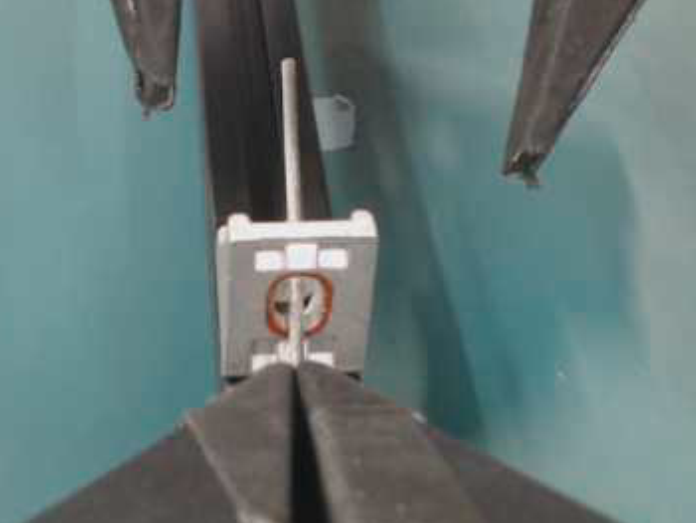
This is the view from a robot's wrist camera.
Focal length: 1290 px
Please tell me the depth of the spot at <267, 309> as seen from the camera. [centimeters] Round it.
17 centimeters
Which one's nearer, the spot at <643, 70> or the spot at <82, 382>?
the spot at <82, 382>
Camera distance of the spot at <265, 118>, in centimeters? Round it.
22 centimeters
distance from camera to the spot at <609, 311>, in centimeters? Round it.
25 centimeters
the depth at the spot at <378, 152>, in centimeters? Round it.
28 centimeters
Work out how far the spot at <227, 56> is from the camera's viewpoint. [centimeters] Round it.
23 centimeters
How far does the spot at <82, 382> sit from the spot at <609, 311>, in centimeters? Round it.
10 centimeters
how far is the spot at <265, 118> from the spot at <643, 70> in real life
[centimeters] Round it.
12 centimeters
